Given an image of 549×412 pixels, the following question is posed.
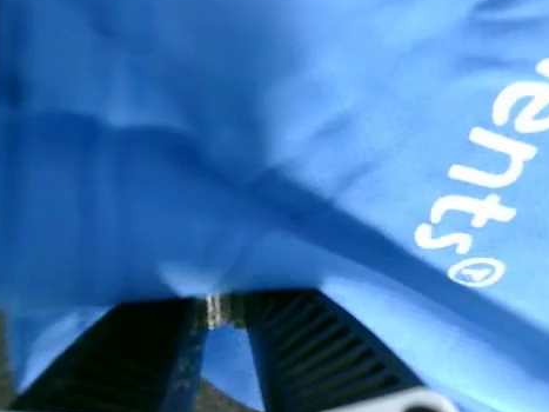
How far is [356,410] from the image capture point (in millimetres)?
80

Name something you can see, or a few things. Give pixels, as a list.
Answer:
- blue shirt [302,107]

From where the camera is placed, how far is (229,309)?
0.12 meters

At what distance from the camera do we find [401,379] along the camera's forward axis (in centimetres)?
8.8

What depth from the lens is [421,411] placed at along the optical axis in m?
0.08

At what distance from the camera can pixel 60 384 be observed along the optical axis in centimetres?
8.5
